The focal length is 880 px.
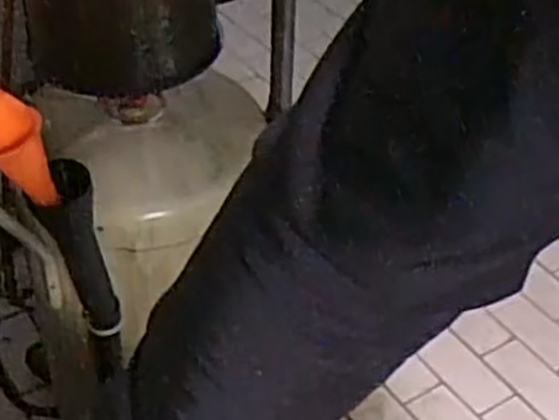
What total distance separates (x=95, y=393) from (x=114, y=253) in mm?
620

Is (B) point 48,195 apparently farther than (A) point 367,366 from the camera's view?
Yes

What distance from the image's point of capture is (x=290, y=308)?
339 millimetres

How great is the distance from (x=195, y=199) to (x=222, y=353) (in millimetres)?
769

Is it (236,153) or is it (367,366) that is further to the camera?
(236,153)

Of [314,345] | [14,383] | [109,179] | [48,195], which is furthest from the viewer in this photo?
[14,383]

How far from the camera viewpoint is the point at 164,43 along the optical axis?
42.70 inches

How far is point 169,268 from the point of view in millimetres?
1129

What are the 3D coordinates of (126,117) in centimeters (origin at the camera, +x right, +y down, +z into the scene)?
(-20.4, -12.3, 116.6)

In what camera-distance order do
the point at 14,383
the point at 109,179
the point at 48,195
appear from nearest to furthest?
the point at 48,195, the point at 109,179, the point at 14,383

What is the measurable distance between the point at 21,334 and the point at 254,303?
133.8cm

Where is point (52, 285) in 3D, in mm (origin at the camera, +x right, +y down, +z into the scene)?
(-311, 104, 1189)

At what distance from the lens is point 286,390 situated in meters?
0.365

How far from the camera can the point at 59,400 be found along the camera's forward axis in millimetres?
1633

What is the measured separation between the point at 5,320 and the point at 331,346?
136.0 centimetres

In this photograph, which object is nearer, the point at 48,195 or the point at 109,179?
the point at 48,195

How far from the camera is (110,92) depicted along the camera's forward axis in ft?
3.658

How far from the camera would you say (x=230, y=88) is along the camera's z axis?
1.222m

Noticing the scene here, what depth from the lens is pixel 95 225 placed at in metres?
1.091

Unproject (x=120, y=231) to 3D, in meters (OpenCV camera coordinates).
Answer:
(-0.201, 0.027, 1.102)

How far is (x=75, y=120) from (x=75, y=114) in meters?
0.011

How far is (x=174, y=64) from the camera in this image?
1108mm

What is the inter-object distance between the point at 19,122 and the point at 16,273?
0.687 metres
